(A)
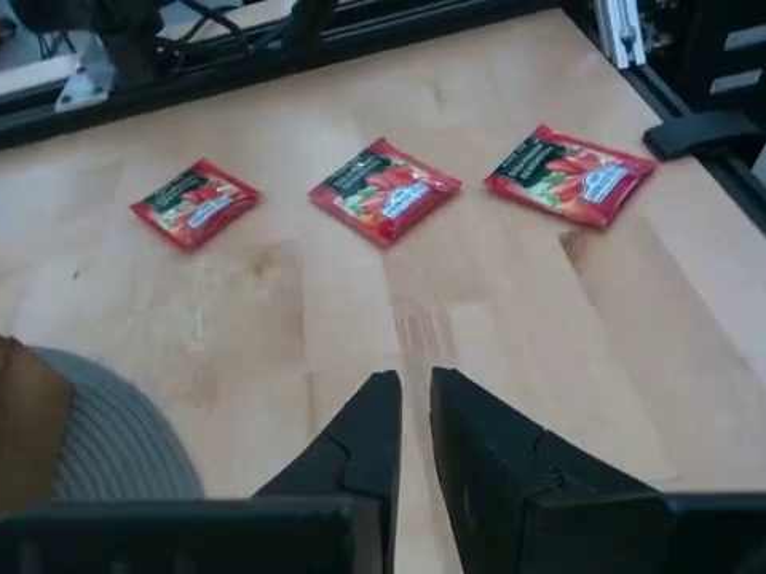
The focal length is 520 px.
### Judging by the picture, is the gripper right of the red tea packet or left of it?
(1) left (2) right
1

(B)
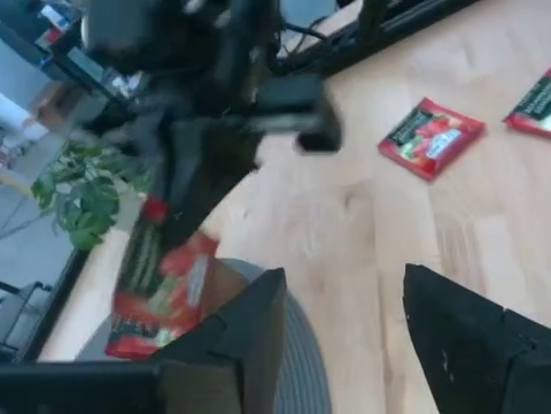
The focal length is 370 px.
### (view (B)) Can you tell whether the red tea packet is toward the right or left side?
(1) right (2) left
2

